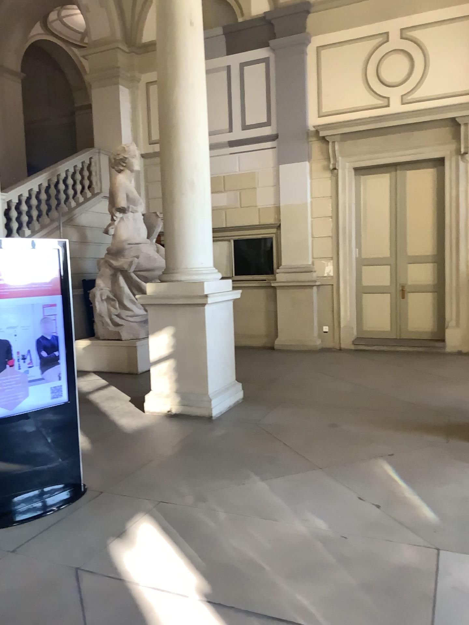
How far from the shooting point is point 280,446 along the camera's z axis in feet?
14.7

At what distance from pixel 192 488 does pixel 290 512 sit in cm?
77

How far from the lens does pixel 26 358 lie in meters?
3.54

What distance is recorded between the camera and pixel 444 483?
362 centimetres

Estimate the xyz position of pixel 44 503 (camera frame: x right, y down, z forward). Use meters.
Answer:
(-1.22, 1.28, 3.35)

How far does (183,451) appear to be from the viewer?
443 centimetres

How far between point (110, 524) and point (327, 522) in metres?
1.33

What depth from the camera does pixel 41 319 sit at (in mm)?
3576

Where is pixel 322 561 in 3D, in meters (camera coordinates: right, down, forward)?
(0.47, 1.35, 2.72)

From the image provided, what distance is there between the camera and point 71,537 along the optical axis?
3.06m

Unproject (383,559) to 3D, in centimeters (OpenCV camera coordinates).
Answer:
(79, 133, 272)

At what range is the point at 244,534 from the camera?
302 centimetres

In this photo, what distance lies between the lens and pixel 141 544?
9.66 ft

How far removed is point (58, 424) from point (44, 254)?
3.88ft

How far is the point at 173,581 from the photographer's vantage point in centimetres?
261
